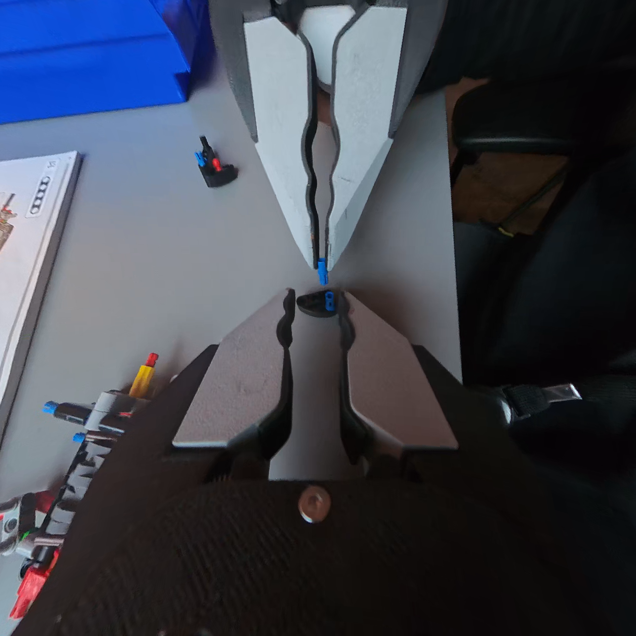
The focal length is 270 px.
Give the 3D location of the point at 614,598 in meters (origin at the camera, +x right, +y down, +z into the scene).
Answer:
(0.135, 0.128, 0.122)

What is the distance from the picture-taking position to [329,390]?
6.03 inches

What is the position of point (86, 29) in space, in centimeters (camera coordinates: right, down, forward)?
(-16.9, -21.2, 19.6)

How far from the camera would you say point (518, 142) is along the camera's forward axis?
232 millimetres

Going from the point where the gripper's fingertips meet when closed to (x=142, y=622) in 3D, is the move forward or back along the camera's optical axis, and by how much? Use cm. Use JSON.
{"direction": "back", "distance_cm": 11.5}

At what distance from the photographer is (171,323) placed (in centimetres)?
17.5

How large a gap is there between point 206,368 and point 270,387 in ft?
0.075

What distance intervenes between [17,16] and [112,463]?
0.321 m

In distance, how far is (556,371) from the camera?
146 millimetres

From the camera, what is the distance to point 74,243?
0.204 meters

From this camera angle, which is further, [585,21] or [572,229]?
[585,21]

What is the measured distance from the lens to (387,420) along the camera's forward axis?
6.9cm

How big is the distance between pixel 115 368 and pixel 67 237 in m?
0.123

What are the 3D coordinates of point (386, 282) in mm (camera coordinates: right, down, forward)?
(45, -23, 173)

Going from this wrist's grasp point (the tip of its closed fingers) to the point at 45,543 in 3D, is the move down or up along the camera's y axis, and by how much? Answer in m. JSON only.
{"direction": "down", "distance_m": 0.110}

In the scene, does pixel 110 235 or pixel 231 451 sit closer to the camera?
pixel 231 451

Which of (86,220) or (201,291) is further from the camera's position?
(86,220)

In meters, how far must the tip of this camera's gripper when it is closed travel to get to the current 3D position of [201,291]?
0.084

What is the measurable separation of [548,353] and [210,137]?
0.974 feet

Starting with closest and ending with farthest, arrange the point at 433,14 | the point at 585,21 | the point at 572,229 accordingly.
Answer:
the point at 433,14, the point at 572,229, the point at 585,21

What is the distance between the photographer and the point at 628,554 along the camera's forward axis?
4.37 inches

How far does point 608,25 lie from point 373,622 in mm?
363

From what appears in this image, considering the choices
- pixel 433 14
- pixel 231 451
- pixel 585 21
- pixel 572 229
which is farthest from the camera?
pixel 585 21

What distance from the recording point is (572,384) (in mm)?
127

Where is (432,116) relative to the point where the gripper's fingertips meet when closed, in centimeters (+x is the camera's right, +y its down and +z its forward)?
(9.5, -15.1, 6.8)

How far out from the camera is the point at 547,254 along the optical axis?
0.175 metres

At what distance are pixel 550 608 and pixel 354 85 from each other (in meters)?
0.154
